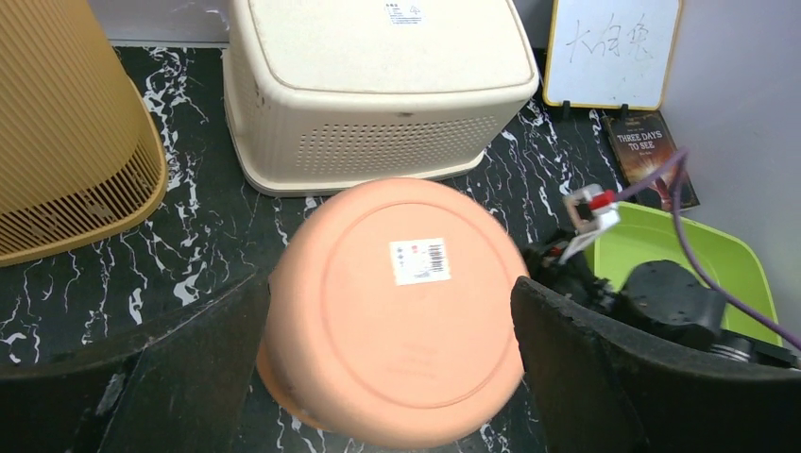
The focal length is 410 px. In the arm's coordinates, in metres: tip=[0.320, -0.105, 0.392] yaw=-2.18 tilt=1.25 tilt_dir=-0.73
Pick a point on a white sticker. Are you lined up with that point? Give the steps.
White sticker: at (418, 255)
Going straight down, the gripper lands at: (324, 324)
Offset right in the image ~ 0.065 m
Offset up in the image ~ 0.053 m
Image right, in the arm's axes = (cos(yaw), sin(yaw)) = (cos(-2.18), sin(-2.18)) = (-0.572, -0.820)
Image up, in the arm's axes = (-sin(yaw), cos(yaw)) = (0.820, -0.572)
Move = offset right * image right + offset up * image up = 0.065 * (-0.572, -0.820) + 0.053 * (0.820, -0.572) = (0.006, -0.084) m
New position = tip + move = (0.320, -0.105) + (0.006, -0.084) = (0.326, -0.189) m
Distance to move = sqrt(0.006**2 + (-0.084)**2) = 0.084 m
Lined up (within 0.02 m)? 0.084 >= 0.02, so no
